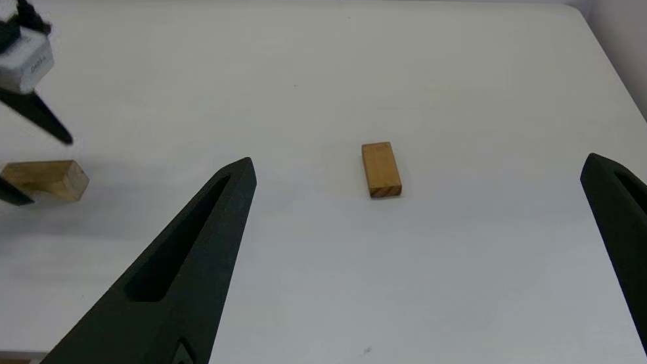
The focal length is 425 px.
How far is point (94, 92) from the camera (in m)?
0.508
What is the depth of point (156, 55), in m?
0.568
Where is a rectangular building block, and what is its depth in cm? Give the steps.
Position in the image: (381, 168)
Opposite edges: (365, 173), (396, 167)
Span in pixels = √((396 - 365)² + (173 - 167)²) = 32 px
Physical span ≈ 3.0 cm
Distance = focal length · physical span / span in pixels = 425 · 3.0 / 32 = 39.8 cm
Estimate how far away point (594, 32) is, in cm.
66.9
